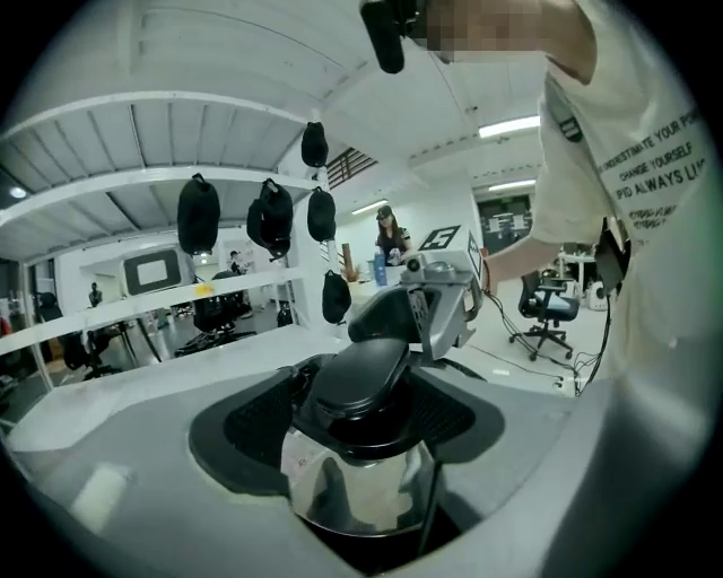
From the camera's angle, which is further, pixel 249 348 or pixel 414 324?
pixel 249 348

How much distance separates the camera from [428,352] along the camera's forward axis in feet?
0.410

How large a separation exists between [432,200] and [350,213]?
2506 millimetres

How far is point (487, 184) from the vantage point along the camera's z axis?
3.343 meters

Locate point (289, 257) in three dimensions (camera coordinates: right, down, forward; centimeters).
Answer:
(-51.8, -22.3, 126.7)

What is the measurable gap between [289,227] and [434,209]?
13.856 ft

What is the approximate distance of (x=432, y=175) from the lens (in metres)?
3.449

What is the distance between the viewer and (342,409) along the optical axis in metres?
0.085

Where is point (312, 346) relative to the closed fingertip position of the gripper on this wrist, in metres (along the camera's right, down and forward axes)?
(-0.255, 0.280, 0.799)

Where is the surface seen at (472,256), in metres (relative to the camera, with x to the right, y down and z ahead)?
(0.137, -0.035, 0.177)

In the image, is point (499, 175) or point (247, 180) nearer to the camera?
point (247, 180)

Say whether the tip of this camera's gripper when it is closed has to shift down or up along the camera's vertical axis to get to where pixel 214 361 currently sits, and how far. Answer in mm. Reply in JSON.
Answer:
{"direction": "down", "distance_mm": 358}

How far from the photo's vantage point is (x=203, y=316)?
1.325 m

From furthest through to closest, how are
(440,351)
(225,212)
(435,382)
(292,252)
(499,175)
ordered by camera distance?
(499,175)
(292,252)
(225,212)
(440,351)
(435,382)

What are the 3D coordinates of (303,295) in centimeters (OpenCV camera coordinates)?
(-39.8, 6.5, 124.3)

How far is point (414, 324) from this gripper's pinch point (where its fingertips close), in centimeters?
12.7

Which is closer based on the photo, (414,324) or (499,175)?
(414,324)

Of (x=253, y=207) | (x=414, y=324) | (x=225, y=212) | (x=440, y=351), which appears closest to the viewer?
(x=440, y=351)

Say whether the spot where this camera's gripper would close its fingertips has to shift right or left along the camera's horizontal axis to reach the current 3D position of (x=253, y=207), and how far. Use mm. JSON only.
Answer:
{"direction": "left", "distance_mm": 382}

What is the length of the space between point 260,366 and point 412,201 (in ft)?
15.412

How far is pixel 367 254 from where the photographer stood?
500.2 centimetres

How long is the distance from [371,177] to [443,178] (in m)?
1.821

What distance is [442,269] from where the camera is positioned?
0.631 ft

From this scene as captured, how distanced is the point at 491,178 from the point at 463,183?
0.915 m

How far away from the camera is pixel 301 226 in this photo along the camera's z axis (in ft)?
3.962

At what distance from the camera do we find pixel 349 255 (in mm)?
4372

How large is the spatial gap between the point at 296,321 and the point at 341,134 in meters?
2.224
